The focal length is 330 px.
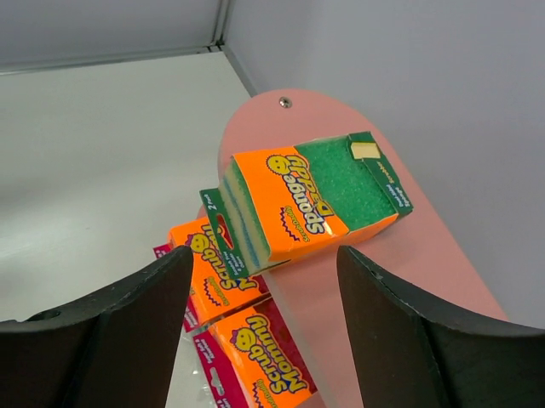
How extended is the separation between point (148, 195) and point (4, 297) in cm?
25.7

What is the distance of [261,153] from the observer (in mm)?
214

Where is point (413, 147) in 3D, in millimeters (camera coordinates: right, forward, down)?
(223, 525, -94)

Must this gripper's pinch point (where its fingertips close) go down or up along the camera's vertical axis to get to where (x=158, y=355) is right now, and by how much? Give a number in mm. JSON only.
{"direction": "down", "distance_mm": 26}

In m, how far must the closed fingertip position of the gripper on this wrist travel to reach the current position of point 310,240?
0.05

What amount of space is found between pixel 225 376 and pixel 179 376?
0.644 feet

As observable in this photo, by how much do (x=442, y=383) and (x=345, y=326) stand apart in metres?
0.18

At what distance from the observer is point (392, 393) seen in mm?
84

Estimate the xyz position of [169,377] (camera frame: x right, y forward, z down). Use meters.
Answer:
(-0.035, 0.114, 0.059)

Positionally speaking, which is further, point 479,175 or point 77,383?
point 479,175

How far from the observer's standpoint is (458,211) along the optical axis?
0.49 m

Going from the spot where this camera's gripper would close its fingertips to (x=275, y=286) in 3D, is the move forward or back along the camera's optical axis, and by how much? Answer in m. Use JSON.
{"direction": "forward", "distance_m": 0.080}

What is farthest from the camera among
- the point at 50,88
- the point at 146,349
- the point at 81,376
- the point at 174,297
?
the point at 50,88

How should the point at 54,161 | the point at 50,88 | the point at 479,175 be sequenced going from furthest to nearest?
the point at 50,88, the point at 54,161, the point at 479,175

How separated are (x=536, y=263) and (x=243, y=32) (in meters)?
0.74

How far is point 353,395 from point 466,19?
44.9 centimetres

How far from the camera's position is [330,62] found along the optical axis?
60.9 cm

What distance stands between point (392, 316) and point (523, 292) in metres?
0.49

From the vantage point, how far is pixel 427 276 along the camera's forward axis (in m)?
0.27

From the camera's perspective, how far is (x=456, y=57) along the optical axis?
0.43m

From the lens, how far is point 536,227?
0.42m

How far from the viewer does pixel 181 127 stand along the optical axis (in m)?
0.70

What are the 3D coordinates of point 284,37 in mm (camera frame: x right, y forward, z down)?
(26, 689, -352)

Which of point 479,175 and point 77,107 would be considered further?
point 77,107

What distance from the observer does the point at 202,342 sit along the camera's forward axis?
34.8cm

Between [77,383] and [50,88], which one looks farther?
[50,88]

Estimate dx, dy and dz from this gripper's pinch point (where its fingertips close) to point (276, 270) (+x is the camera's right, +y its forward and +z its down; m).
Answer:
(0.006, 0.082, 0.024)
